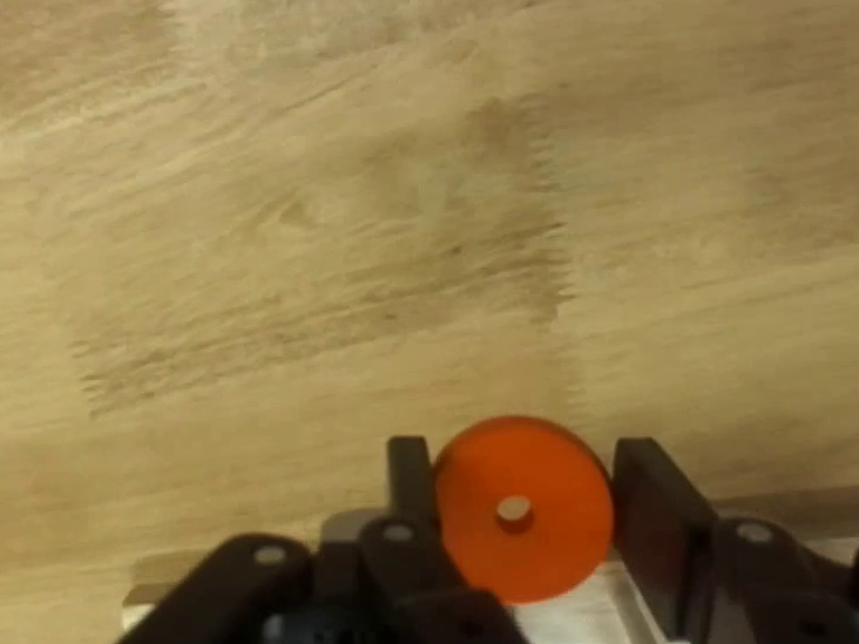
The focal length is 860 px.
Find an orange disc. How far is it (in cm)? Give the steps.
Location: (520, 475)
Edge pixels: (511, 416), (539, 600)
Span in the image = √((539 - 511)² + (600 - 416)²) = 186 px
Physical span ≈ 3.6 cm
Distance = focal length · physical span / span in the image = 860 · 3.6 / 186 = 16.6 cm
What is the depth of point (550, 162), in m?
0.217
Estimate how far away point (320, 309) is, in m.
0.231
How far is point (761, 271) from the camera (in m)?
0.223
